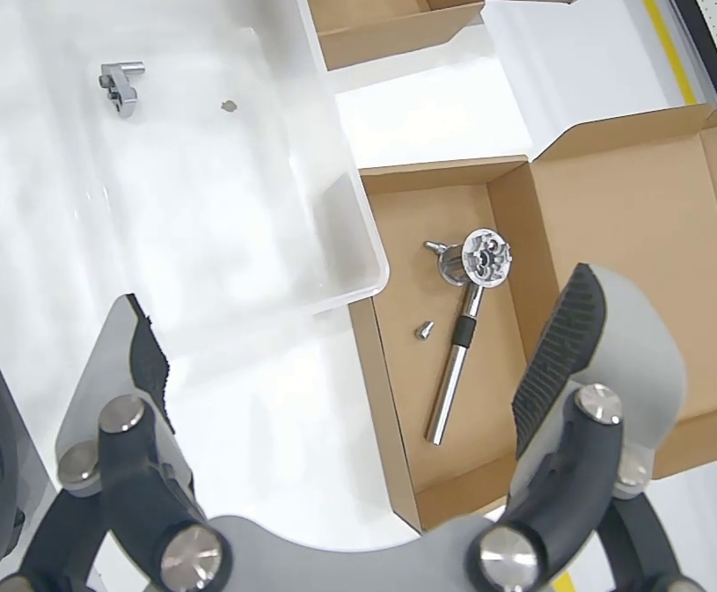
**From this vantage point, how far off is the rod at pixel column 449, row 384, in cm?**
~44.0 centimeters

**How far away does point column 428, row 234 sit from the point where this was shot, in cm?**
~45.4 centimeters

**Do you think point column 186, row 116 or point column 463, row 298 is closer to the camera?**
point column 186, row 116

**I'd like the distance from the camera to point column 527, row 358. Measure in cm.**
~48.7 centimeters

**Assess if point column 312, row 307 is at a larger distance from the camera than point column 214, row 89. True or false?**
false

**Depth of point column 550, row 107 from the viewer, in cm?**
~117.1 centimeters

